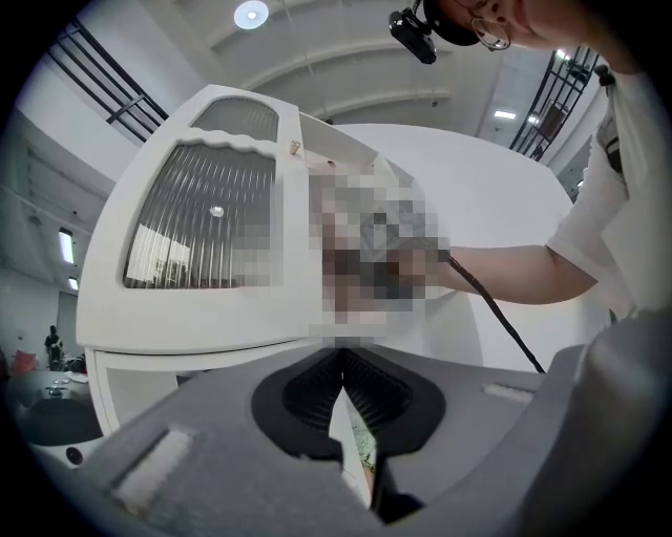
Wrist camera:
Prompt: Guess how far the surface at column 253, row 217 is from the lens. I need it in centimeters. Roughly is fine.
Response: 19cm

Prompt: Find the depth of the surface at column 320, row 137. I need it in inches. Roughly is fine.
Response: 20in

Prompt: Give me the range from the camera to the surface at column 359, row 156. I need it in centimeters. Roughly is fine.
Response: 61cm

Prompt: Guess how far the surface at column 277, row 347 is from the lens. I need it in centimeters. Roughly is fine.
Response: 16cm

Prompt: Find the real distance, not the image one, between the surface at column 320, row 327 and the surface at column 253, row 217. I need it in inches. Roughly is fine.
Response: 7in

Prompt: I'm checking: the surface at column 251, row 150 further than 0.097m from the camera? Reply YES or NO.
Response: YES

